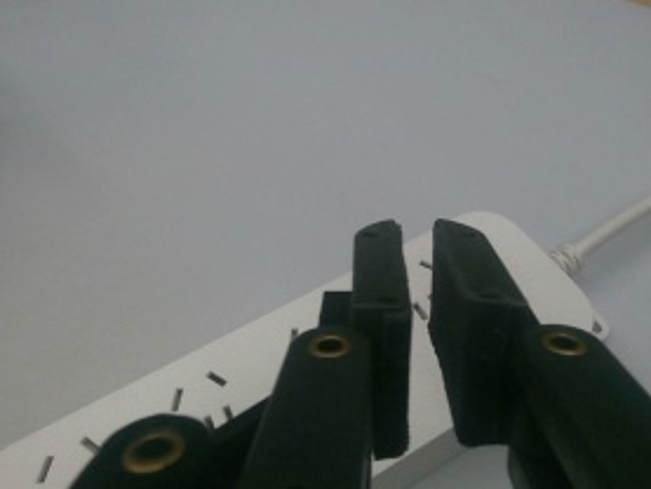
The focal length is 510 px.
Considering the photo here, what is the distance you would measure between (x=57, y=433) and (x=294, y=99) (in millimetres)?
213

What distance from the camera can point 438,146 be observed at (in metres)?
0.266

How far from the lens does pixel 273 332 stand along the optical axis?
17.9cm

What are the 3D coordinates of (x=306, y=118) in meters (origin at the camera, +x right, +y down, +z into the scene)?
(-0.011, -0.073, 0.296)

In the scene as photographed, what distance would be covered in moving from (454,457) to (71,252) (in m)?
0.200

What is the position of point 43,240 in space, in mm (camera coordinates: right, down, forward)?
(-141, -2, 265)

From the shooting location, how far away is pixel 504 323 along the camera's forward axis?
0.071 metres

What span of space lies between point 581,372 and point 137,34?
0.401 meters

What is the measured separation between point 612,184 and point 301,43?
0.217m

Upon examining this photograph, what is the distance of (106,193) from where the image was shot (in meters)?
0.280

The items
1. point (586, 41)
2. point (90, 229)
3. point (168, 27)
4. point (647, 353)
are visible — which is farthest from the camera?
point (168, 27)

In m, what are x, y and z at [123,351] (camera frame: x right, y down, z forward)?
(-0.084, 0.044, 0.220)

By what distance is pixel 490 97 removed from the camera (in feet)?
0.933

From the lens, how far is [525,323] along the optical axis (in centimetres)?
7.1

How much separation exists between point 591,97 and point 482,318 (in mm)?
254

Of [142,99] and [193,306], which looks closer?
[193,306]

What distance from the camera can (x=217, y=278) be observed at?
23.5 centimetres

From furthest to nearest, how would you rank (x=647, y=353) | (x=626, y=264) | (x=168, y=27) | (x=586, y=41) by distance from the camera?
1. (x=168, y=27)
2. (x=586, y=41)
3. (x=626, y=264)
4. (x=647, y=353)

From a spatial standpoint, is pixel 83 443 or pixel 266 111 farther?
pixel 266 111

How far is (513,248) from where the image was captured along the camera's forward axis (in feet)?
0.603

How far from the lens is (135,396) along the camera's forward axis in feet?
0.564

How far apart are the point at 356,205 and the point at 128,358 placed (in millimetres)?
121

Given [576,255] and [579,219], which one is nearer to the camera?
[576,255]
